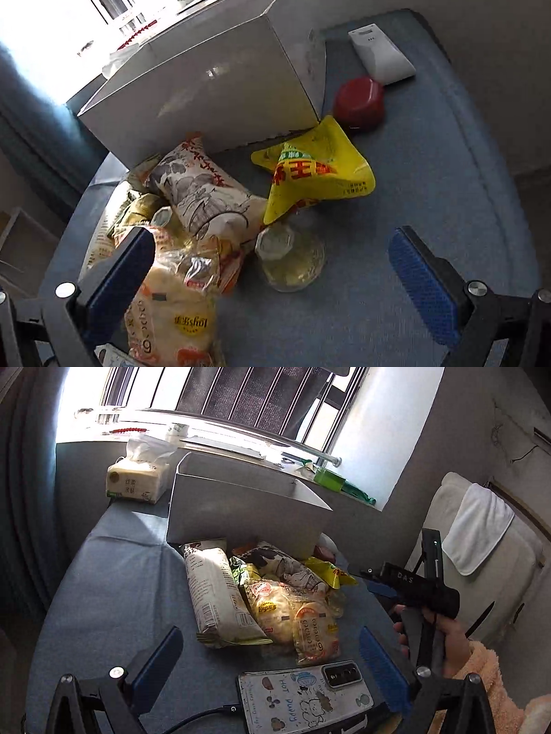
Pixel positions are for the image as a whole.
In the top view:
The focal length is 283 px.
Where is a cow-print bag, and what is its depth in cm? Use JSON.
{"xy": [205, 194], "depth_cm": 20.1}
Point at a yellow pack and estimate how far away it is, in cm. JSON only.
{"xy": [316, 175], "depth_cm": 16.5}
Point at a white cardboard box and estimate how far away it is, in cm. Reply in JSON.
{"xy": [219, 93], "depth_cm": 25.6}
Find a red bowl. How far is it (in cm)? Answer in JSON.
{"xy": [359, 102], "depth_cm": 22.9}
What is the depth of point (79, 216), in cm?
37.5
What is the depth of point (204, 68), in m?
0.24
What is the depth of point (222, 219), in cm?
18.4
